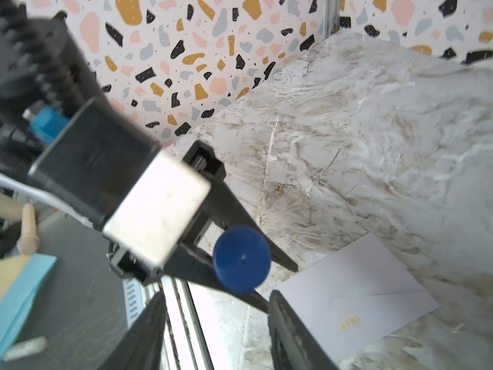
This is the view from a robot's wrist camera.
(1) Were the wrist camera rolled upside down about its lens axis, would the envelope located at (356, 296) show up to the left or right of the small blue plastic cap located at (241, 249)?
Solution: left
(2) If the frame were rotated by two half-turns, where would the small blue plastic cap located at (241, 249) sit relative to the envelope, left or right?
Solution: left
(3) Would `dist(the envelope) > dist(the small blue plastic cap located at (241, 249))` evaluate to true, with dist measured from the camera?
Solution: yes
